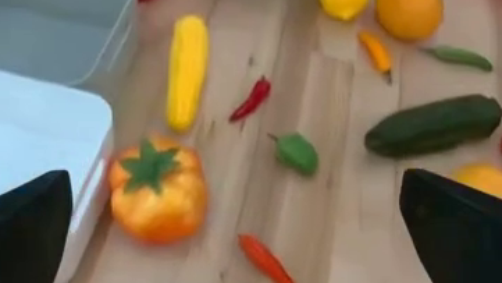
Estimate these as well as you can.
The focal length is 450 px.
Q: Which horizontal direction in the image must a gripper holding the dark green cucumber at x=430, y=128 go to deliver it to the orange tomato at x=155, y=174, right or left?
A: Left.
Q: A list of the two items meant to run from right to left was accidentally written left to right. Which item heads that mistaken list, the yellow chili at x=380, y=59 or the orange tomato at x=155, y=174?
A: The orange tomato.
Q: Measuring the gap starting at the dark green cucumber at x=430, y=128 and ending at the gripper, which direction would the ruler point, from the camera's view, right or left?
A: Left.
